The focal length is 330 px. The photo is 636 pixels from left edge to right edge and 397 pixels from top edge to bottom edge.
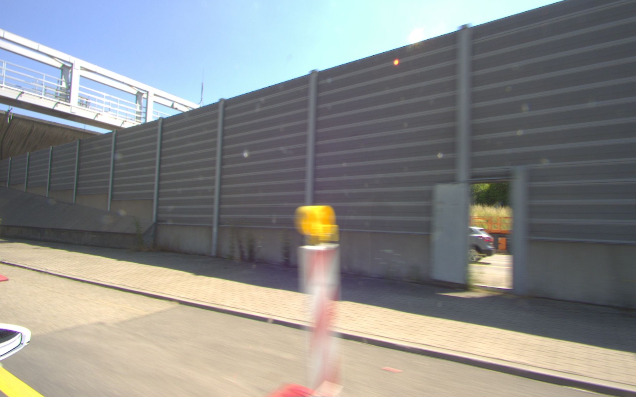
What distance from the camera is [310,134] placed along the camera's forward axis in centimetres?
910

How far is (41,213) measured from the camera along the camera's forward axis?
18364 mm

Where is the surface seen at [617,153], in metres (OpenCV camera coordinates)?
(5.03, -0.83, 5.46)

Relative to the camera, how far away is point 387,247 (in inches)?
300

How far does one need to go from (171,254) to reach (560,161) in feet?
39.9

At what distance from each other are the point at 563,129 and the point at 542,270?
8.21 feet

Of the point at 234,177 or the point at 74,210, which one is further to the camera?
the point at 74,210

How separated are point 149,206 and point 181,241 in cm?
274

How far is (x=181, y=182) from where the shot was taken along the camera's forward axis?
12.7 metres

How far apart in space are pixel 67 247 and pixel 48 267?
22.5ft

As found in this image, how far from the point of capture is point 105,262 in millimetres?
9855

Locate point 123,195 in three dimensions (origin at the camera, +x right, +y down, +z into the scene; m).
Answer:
(-9.17, -0.41, 15.30)

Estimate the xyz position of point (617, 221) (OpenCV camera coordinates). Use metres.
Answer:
(5.00, 0.28, 5.43)

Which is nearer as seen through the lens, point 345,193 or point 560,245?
point 560,245

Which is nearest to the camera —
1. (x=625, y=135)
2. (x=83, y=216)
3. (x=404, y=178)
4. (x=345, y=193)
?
(x=625, y=135)

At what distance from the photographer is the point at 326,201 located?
877 cm

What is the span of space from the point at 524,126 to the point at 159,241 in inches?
500

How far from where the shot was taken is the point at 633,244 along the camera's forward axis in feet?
17.3

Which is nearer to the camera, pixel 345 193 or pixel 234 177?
pixel 345 193

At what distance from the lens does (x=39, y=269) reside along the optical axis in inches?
345

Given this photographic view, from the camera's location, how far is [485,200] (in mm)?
54401

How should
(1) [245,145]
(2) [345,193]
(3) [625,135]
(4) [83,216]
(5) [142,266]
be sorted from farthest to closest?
(4) [83,216], (1) [245,145], (5) [142,266], (2) [345,193], (3) [625,135]

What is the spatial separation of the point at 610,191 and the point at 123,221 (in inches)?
642
